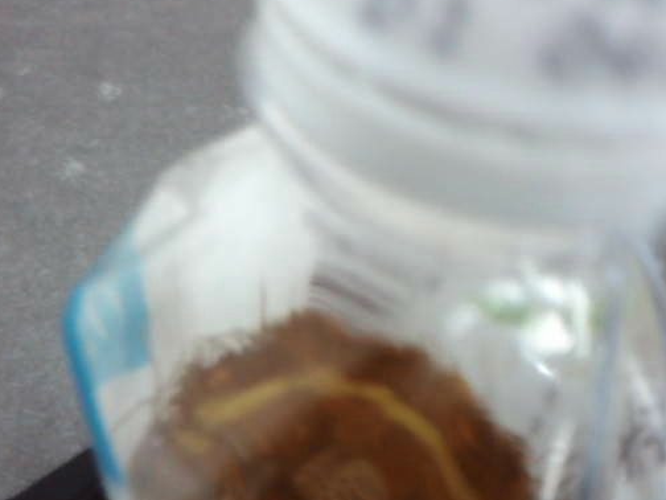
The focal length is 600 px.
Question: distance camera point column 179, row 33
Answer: Around 0.419 m.

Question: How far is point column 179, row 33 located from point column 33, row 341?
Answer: Just about 0.254 m.

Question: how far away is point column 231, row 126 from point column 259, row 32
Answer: About 0.110 m apart.

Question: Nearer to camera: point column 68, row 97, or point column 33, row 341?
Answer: Point column 33, row 341 is closest.

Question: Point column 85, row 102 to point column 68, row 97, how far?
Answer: The distance is about 0.011 m.

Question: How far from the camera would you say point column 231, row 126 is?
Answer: Maybe 0.358 m.

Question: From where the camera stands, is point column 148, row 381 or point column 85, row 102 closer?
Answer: Point column 148, row 381 sits closer.

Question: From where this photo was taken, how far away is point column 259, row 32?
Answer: Maybe 0.432 m.

